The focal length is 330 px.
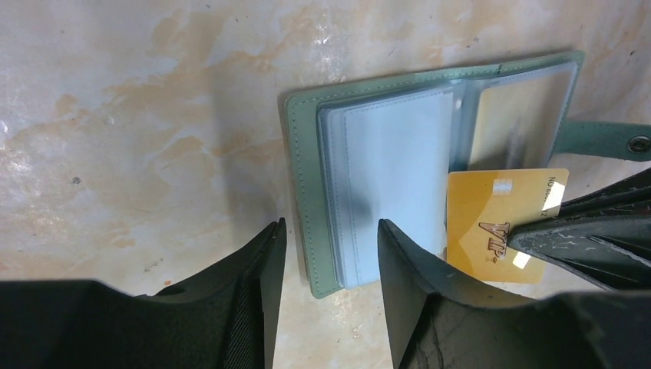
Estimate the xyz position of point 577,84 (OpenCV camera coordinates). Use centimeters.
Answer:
(14.1, -5.7, 18.8)

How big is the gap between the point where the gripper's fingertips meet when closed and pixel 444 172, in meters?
0.063

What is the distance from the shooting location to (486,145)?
0.166m

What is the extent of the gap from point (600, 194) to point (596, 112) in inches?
2.87

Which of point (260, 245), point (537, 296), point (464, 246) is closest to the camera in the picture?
point (260, 245)

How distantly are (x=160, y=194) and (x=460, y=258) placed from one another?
0.528 feet

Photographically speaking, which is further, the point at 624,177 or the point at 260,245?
the point at 624,177

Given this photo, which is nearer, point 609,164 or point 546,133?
point 546,133

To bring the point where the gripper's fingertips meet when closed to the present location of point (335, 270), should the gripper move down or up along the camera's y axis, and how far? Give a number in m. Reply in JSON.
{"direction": "down", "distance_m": 0.023}

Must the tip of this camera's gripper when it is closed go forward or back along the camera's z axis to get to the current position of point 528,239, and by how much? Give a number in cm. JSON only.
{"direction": "forward", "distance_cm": 2.5}

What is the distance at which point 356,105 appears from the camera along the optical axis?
0.429 feet

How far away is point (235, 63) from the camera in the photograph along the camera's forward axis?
116mm

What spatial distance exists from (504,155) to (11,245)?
0.702 ft

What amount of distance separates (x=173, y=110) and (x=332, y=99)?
5.8 centimetres

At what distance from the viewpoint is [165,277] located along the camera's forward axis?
0.142 m

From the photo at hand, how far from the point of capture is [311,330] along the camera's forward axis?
194mm

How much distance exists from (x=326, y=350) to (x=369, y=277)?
2.78 inches

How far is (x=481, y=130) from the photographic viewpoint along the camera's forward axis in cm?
16.0

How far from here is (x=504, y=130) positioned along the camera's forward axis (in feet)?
0.543

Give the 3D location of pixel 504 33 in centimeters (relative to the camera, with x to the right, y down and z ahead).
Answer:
(8.1, -7.0, 15.3)

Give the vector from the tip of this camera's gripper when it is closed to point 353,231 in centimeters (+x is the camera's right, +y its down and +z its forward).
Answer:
(1.1, 0.2, 0.7)

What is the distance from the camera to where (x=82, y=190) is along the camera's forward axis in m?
0.115

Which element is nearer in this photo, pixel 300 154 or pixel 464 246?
pixel 300 154

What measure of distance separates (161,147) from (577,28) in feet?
0.676

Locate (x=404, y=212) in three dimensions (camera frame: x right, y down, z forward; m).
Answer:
(0.036, 0.014, 0.163)

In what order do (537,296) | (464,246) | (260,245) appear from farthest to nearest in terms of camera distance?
(537,296) → (464,246) → (260,245)

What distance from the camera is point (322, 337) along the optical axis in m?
0.200
